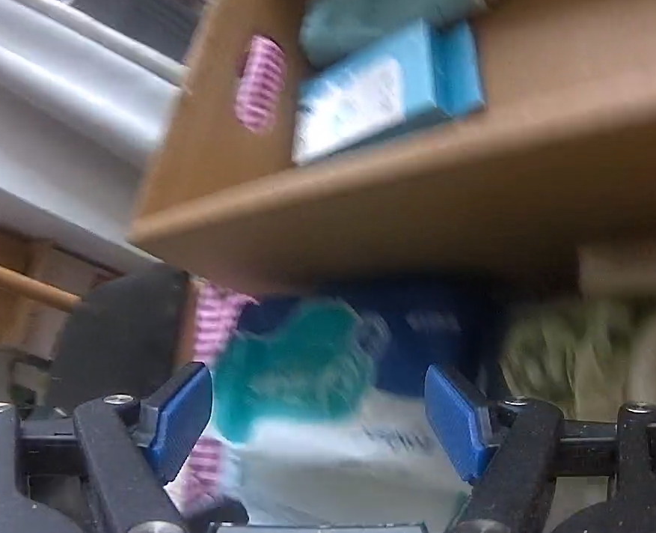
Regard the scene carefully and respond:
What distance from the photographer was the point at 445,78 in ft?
1.06

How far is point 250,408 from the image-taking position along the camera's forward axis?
0.885 feet

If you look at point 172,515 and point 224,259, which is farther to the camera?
point 224,259

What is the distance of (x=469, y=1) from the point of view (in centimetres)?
32.2

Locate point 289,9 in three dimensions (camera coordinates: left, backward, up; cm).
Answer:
(3.0, -39.7, 19.6)

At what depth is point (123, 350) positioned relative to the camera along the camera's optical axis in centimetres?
63.4

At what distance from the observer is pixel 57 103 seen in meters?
1.04

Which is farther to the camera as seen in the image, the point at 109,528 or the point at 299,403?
the point at 299,403

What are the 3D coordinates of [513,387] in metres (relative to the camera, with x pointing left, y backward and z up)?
(-0.062, -0.178, -0.041)

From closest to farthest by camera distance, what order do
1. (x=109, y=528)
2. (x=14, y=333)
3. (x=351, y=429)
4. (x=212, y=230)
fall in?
(x=109, y=528), (x=351, y=429), (x=212, y=230), (x=14, y=333)

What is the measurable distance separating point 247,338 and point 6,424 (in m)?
0.22

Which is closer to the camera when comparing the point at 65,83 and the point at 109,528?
the point at 109,528

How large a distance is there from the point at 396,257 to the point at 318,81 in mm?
201

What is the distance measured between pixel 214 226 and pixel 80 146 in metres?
1.05

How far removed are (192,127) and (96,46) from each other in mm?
972

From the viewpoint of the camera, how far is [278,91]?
38.3 cm

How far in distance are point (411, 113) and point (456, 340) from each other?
14.5 centimetres

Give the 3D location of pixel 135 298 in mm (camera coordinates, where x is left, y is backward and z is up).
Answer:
(234, -655, -40)

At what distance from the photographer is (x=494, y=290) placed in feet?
0.83

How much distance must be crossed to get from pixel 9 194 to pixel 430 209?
1149 millimetres

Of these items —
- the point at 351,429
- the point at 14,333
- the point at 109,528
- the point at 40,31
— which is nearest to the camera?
the point at 109,528

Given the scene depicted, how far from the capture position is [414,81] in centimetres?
32.2

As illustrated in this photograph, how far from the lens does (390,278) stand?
26.6cm
